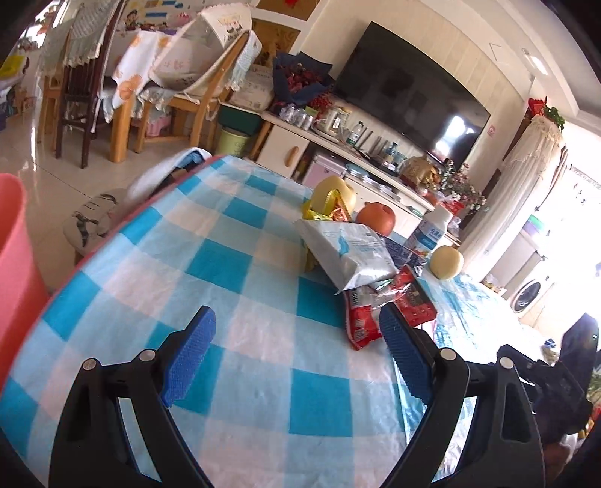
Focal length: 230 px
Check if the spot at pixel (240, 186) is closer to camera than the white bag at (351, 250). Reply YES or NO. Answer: NO.
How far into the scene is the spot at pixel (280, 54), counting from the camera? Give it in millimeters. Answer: The depth is 1110 mm.
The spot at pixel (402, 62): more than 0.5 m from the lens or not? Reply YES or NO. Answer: YES.
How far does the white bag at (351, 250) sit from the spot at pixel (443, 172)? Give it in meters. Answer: About 1.813 m, straight-line.
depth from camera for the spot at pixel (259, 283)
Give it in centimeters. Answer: I'd estimate 22.2 cm.
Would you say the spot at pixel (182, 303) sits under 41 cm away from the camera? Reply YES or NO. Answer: YES.
